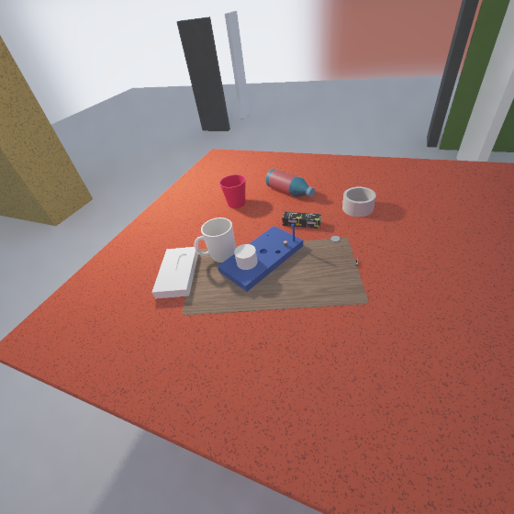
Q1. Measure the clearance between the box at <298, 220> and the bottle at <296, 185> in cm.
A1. 9.7cm

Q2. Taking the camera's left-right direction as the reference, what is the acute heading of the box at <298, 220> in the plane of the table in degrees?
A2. 17°

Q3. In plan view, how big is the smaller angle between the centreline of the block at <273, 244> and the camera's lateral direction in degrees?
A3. 44°

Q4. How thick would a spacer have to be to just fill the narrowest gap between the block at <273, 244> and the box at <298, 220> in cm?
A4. 3.5cm

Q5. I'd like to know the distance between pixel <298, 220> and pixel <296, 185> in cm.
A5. 15.6cm

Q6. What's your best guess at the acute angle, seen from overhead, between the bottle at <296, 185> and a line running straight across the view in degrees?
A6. 45°

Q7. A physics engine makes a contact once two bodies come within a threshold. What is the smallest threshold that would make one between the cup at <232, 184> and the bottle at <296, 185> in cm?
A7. 9.1cm

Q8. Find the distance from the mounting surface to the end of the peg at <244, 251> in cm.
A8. 4.0cm

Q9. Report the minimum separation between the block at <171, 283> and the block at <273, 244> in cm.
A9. 6.8cm

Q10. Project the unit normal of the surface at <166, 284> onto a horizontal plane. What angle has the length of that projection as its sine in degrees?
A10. 0°

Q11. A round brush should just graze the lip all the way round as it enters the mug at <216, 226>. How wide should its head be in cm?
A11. 7.5cm

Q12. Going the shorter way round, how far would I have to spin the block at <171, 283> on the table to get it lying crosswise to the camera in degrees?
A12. 90°

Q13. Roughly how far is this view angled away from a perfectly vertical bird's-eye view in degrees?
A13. 48°

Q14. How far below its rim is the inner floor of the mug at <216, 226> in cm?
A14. 9.2cm

